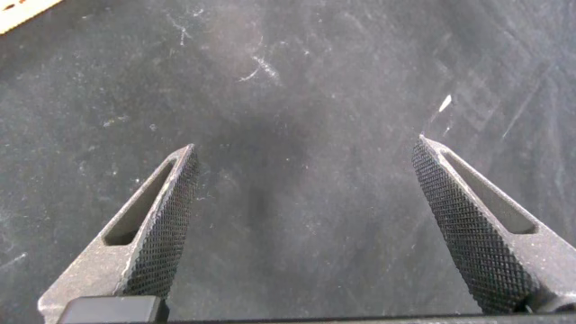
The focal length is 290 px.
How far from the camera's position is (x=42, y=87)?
182 mm

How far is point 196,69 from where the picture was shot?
0.692 ft

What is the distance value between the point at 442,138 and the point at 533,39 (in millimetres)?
189

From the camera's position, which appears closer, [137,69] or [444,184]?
[444,184]

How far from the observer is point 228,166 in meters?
0.199

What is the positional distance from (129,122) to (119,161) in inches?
1.04

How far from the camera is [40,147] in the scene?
0.567 ft

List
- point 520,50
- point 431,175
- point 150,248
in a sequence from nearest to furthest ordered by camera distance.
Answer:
point 150,248 → point 431,175 → point 520,50

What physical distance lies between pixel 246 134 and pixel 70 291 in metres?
0.151

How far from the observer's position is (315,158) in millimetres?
218

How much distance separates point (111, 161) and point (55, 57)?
0.263 feet

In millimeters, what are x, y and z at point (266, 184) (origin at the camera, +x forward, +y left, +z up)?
(203, 11, -17)

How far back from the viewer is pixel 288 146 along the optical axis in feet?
0.703

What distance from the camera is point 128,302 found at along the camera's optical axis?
2.44 inches

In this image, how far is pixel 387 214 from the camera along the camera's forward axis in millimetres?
222

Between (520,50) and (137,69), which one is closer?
(137,69)

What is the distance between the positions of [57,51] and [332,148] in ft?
0.655

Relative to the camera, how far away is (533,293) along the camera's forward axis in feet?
0.211

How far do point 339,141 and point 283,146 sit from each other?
1.79 inches

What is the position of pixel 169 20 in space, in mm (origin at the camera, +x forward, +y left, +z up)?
(215, 84, 105)

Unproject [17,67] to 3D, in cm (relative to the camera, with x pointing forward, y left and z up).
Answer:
(18.1, 16.6, 5.8)

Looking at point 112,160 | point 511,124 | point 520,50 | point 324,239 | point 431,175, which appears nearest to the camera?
point 431,175

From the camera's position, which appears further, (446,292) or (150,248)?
(446,292)
